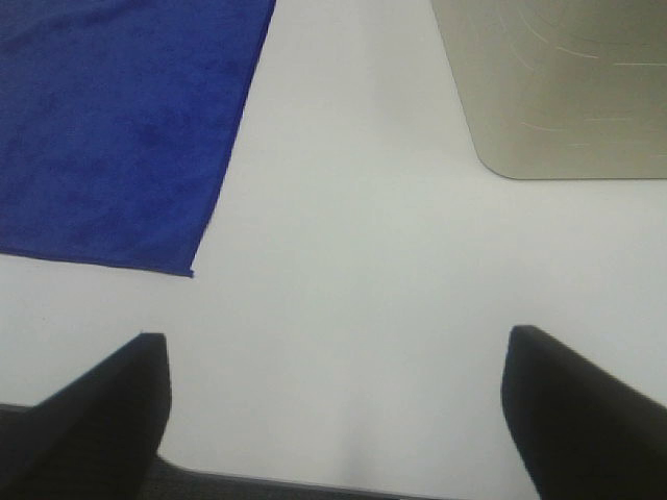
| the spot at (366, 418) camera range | 314mm |
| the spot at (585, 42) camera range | 284mm |
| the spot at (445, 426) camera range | 313mm |
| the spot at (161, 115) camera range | 432mm |
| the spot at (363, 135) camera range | 437mm |
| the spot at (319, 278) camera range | 362mm |
